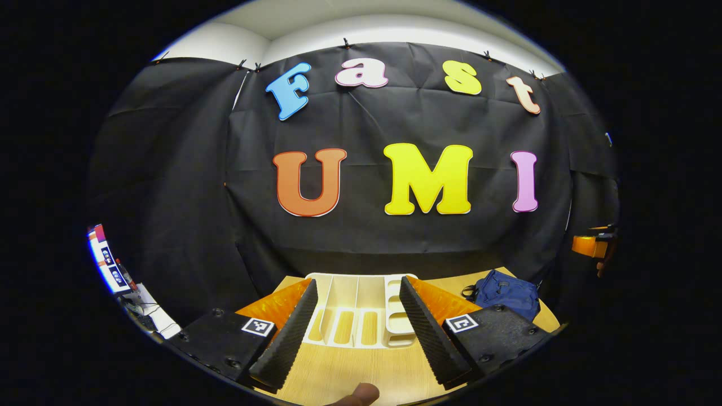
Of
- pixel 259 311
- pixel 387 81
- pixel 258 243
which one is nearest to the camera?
pixel 259 311

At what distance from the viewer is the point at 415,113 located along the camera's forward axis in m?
0.53

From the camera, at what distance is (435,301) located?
0.09 meters

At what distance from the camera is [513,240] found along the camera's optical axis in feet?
1.87

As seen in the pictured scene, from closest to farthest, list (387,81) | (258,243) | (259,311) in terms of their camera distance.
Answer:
(259,311), (387,81), (258,243)

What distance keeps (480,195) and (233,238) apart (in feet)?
3.50

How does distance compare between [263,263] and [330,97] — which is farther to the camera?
[263,263]

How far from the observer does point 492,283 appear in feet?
1.56

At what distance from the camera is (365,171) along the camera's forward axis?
590mm

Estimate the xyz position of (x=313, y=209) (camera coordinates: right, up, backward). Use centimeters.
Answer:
(-16.9, -0.8, -62.1)

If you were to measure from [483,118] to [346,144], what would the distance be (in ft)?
1.82

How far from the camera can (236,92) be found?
1.801ft

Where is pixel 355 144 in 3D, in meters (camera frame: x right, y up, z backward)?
(-0.019, 0.242, -0.574)

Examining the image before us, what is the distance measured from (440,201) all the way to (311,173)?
46.0cm

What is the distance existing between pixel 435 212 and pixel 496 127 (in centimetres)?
48.5

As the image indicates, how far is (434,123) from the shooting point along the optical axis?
1.752ft

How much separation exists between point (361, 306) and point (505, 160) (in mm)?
812

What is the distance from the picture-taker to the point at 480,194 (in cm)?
55.7

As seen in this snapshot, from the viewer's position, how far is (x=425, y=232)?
61.1 cm

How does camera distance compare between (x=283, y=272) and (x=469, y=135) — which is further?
(x=283, y=272)

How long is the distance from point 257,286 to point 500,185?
1236 millimetres

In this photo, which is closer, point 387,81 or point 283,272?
point 387,81

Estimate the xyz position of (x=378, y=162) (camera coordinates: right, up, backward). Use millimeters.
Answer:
(56, 168, -580)
